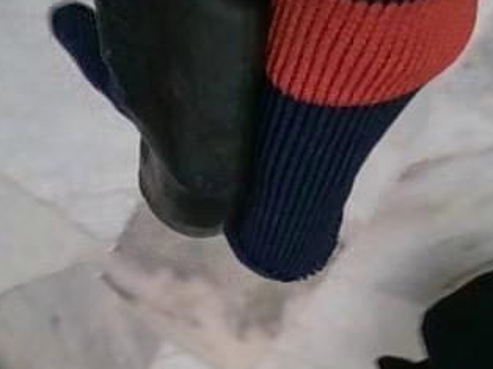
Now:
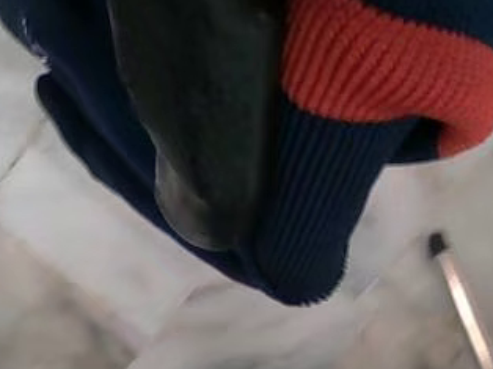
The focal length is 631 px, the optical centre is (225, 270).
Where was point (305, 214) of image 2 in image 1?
on the gripper
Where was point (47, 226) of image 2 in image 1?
hidden
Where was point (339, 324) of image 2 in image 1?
out of view
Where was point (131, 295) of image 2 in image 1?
hidden
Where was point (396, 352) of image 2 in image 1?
out of view
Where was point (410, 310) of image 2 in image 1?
out of view
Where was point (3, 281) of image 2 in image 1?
hidden
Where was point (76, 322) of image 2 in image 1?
hidden
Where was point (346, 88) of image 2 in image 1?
on the gripper
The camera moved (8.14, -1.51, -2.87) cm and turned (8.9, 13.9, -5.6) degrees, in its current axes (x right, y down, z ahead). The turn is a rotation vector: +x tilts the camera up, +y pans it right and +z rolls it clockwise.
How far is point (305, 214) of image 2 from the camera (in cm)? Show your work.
Same point in image 1: it moves with the camera, so can't triangulate
Depth by eye ≈ 7.2 cm
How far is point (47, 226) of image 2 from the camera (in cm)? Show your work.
Same point in image 1: hidden, so can't triangulate
Depth by eye ≈ 82.5 cm
